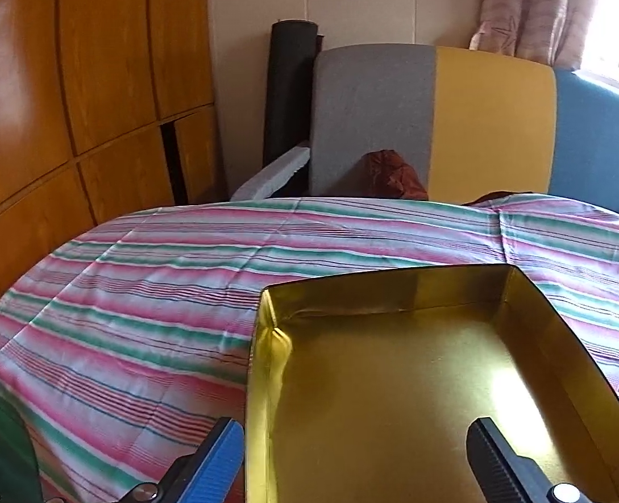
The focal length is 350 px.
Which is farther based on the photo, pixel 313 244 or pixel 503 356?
pixel 313 244

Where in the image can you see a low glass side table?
(4,440)

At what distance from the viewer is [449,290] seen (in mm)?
350

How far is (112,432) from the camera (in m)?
0.256

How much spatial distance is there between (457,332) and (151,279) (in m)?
0.421

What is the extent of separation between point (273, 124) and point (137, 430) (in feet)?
3.604

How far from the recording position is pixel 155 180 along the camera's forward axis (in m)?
1.102

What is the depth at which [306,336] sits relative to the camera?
13.48 inches

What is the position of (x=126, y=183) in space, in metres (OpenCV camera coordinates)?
(-0.569, -0.234, 0.973)

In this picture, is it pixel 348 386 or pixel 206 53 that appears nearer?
pixel 348 386

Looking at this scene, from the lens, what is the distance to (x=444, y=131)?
0.946m

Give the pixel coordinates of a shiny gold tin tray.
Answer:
(271,383)

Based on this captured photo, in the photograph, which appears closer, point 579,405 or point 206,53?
point 579,405

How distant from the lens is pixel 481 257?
0.443 metres

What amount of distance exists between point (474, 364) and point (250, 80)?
1.386m

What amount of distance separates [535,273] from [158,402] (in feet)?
1.583

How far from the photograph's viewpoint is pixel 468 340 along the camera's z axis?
0.314m

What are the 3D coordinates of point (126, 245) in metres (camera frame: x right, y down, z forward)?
(-0.346, -0.026, 0.599)

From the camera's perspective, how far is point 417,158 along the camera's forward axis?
998mm
